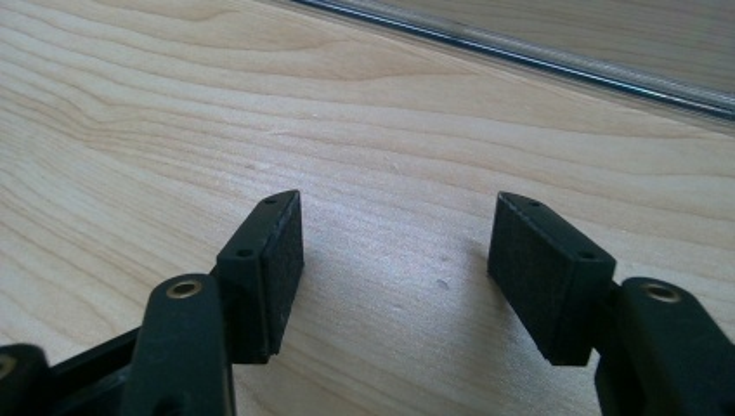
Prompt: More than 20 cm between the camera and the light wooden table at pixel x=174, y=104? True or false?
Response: false

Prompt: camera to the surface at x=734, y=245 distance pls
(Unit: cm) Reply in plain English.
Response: Depth: 11.0 cm.

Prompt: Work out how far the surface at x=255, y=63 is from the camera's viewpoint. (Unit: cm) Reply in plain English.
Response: 14.8 cm from the camera.

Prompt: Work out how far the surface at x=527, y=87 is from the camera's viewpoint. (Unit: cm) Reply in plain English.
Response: 14.2 cm from the camera.

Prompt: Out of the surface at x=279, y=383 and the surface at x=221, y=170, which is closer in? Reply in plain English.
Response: The surface at x=279, y=383 is closer to the camera.

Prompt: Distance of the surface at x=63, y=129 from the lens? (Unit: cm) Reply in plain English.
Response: The depth is 13.2 cm.

